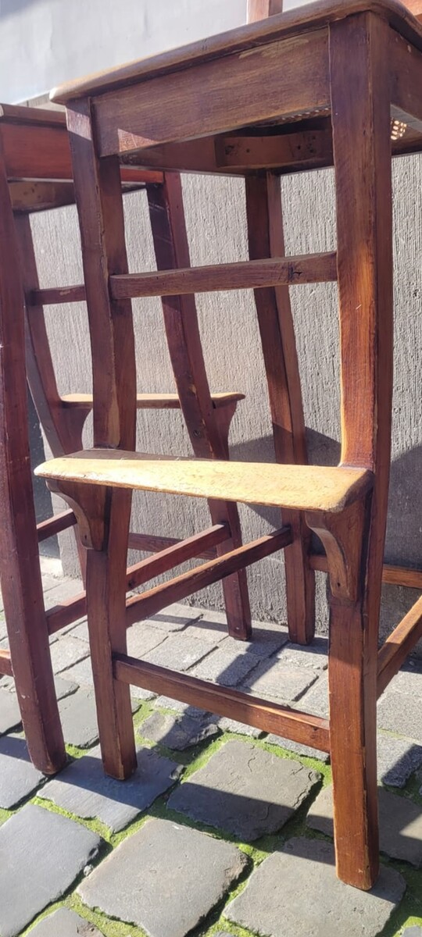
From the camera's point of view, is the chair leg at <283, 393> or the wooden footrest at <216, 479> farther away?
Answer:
The chair leg
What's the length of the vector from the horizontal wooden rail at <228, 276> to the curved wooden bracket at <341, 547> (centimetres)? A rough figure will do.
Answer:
29 cm
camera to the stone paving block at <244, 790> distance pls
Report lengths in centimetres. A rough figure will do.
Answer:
143 cm
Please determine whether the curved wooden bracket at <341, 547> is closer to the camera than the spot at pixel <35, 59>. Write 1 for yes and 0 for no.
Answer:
1
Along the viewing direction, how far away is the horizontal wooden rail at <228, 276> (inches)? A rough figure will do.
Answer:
49 in
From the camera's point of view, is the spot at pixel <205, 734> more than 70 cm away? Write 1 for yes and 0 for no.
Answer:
1
